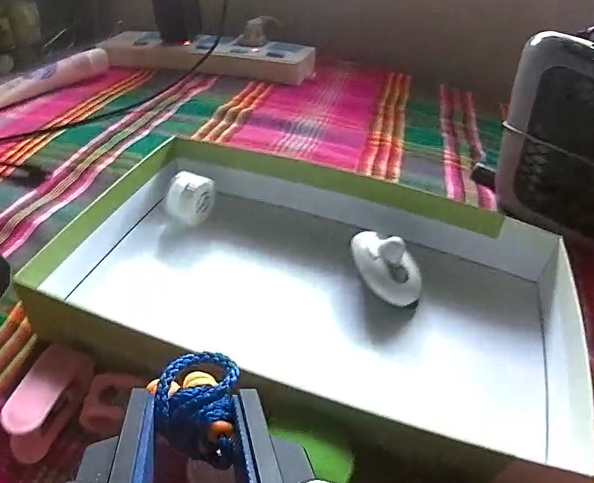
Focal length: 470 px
[request] What's farther from the viewpoint: the shallow white box at [563, 384] or the pink clip at [39, 407]?
[reply] the shallow white box
[request] Which is at less depth: the spot at [324, 408] or the spot at [313, 173]?
[reply] the spot at [324, 408]
[request] Would you say the spot at [68, 249] is behind the white roll at [191, 198], depth-wise, from the camera's view? Answer yes or no.
[reply] no
[request] closest to cam between the spot at [415, 461] and the spot at [460, 173]?
[reply] the spot at [415, 461]
[request] What distance is the spot at [140, 449] from the camera at? (Unit: centimetres) A rough figure will do.
[reply] about 9 cm
[request] Is the spot at [390, 267] less than 9 cm out from the lens? Answer yes or no.
[reply] no
